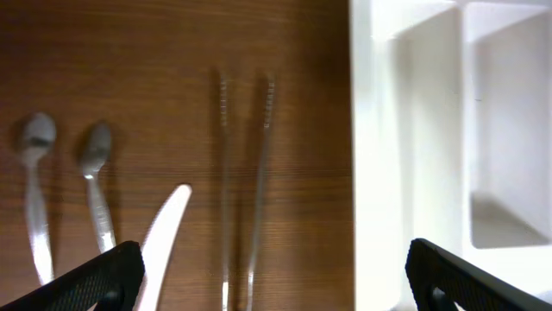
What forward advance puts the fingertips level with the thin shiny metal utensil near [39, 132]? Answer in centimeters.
approximately 13.9cm
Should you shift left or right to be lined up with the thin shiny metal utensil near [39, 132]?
left
